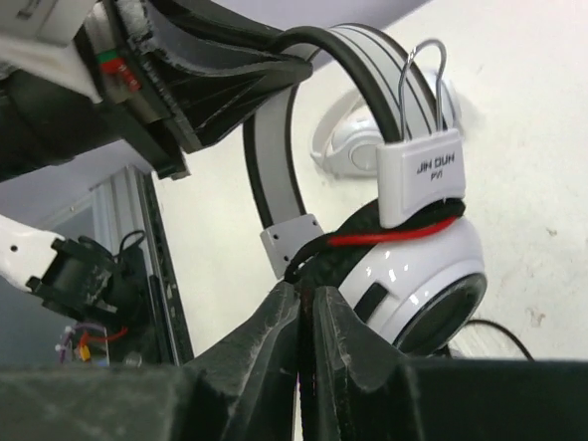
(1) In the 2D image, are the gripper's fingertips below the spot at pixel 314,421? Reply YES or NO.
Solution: NO.
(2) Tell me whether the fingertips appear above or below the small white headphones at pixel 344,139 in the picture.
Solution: Below.
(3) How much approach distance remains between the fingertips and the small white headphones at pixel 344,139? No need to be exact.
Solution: About 35 centimeters.
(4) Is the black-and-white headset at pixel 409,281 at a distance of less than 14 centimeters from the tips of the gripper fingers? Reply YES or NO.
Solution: YES.
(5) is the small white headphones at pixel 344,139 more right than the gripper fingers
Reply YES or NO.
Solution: YES.
